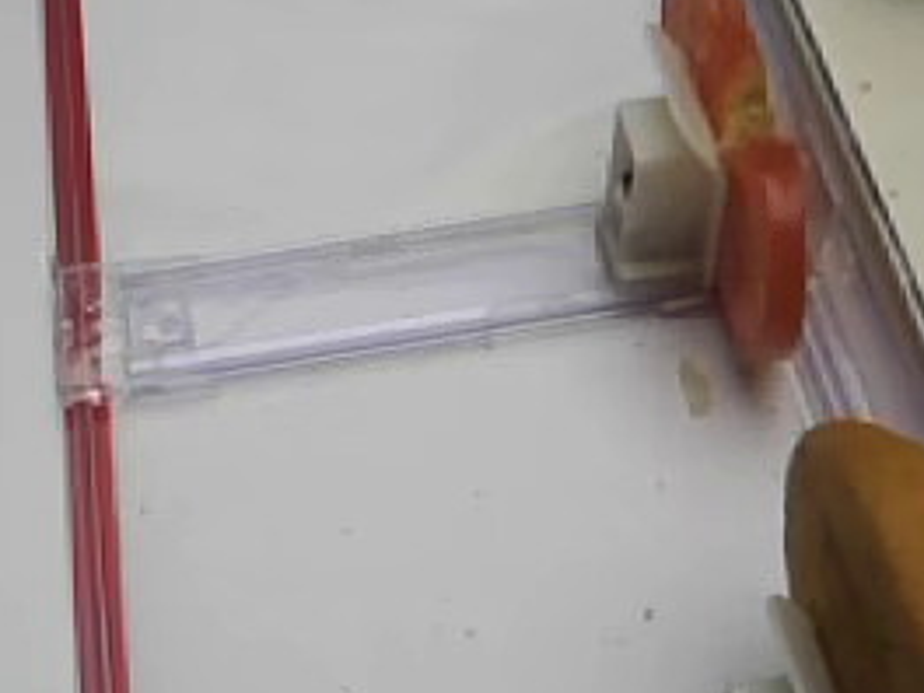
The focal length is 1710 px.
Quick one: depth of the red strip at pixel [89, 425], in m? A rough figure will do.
The red strip at pixel [89, 425] sits about 0.40 meters away.
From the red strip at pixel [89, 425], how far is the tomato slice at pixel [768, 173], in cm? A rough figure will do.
That's roughly 16 centimeters.
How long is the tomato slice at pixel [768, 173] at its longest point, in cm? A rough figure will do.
close to 5 centimeters
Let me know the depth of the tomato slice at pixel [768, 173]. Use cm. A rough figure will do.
I'd estimate 35 centimeters.
